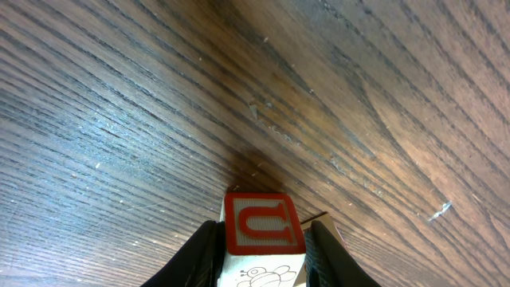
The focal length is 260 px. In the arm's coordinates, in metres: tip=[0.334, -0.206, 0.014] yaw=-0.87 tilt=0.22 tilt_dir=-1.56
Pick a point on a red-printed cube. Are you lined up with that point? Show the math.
Red-printed cube: pixel (263, 227)
Going straight down, the gripper lands at: (253, 235)
Offset right in the image ≈ 0.003 m
Offset up in the image ≈ 0.004 m
Image right, in the arm's axes = (cos(yaw), sin(yaw)) = (cos(-0.87), sin(-0.87)) = (0.645, -0.764)
Image up, in the arm's axes = (-sin(yaw), cos(yaw)) = (0.764, 0.645)
Move = offset right * image right + offset up * image up = 0.003 * (0.645, -0.764) + 0.004 * (0.764, 0.645) = (0.005, 0.000) m
New position = tip + move = (0.334, -0.206) + (0.005, 0.000) = (0.339, -0.206) m
Distance to move = sqrt(0.005^2 + 0.000^2) = 0.005 m
Lined up (within 0.02 m)? 0.005 < 0.02, so yes
